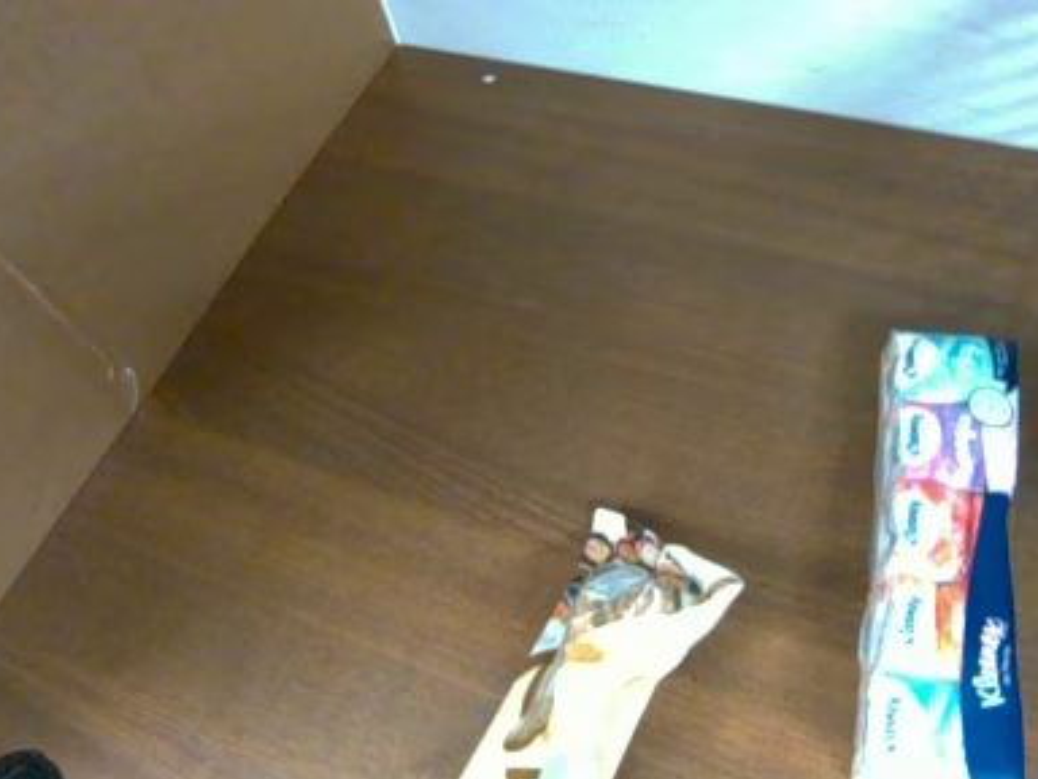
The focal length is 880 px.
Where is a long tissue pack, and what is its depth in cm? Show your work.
Location: (942, 691)
Opposite edges: (874, 565), (1009, 572)
Apparent span = √((1009 − 874)² + (572 − 565)²) = 135 px
Physical span ≈ 6.7 cm
Depth = focal length × physical span ÷ apparent span = 880 × 6.7 ÷ 135 = 43.7 cm
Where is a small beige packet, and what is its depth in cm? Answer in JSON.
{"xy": [647, 599], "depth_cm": 48.0}
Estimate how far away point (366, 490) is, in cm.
60.4
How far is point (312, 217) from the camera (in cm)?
73.5
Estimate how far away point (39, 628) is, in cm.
59.2
